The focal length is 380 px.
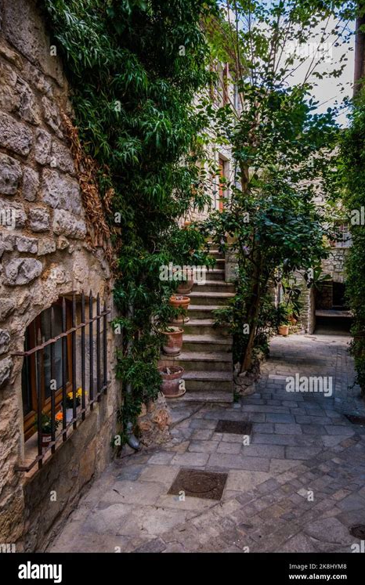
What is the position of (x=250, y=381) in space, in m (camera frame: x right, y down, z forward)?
(1.01, 1.33, 5.64)

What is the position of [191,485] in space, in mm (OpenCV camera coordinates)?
(74, 1593, 3118)

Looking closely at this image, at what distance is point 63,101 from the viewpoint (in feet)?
7.88

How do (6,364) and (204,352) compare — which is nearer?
(6,364)

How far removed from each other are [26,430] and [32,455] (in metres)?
0.18

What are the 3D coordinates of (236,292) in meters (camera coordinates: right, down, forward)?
(0.91, 0.00, 6.41)

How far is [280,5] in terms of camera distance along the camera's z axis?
18.9 feet

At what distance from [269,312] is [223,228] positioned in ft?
6.58

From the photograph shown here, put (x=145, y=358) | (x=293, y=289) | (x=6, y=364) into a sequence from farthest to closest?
(x=293, y=289)
(x=145, y=358)
(x=6, y=364)

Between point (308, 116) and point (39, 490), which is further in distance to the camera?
point (308, 116)

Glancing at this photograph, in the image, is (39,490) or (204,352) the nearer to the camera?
(39,490)

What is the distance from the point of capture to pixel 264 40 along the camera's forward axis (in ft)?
20.6

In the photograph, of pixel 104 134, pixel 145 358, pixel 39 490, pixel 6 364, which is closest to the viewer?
pixel 6 364

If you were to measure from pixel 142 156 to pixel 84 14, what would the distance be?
976mm

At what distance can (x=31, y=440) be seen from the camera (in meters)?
2.25

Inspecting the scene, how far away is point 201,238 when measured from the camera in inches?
154

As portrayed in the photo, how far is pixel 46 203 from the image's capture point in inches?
85.6

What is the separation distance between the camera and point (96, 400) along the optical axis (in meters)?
2.95

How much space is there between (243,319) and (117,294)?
2.95 meters

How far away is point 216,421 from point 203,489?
1.47 m

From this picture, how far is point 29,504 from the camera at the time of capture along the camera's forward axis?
6.72ft

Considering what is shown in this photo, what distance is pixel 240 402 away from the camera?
17.1 feet

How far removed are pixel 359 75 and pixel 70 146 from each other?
7178 mm
